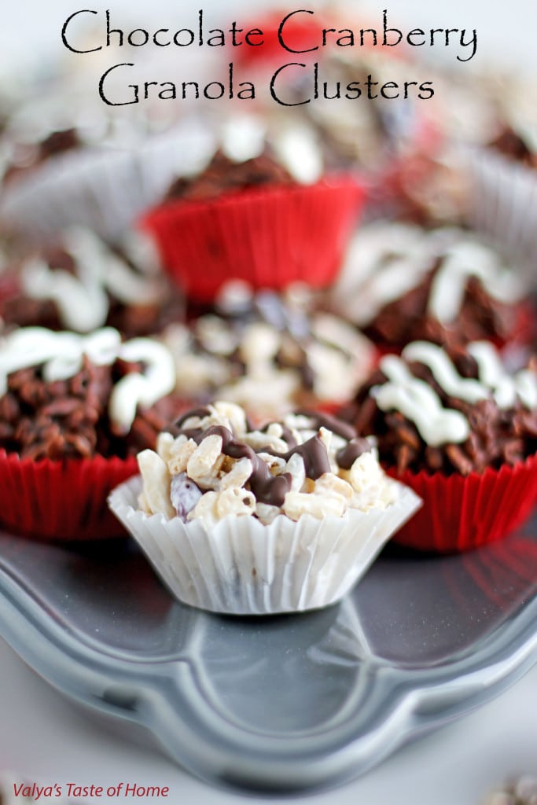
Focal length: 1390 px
* **the chocolate cranberry granola cluster at pixel <428, 287> actual length (centimeters):** 4.4
* **the white rice cereal cluster at pixel <233, 479> → the chocolate cranberry granola cluster at pixel <428, 287> length (centimeters):** 11.3
* **range to the chocolate cranberry granola cluster at pixel <428, 287> (centimeters):** 33.0
* **camera-to-red cupcake liner at pixel <257, 237> distance (centimeters):** 31.7
* **the white rice cereal cluster at pixel <233, 479> max extent (centimeters):** 4.3
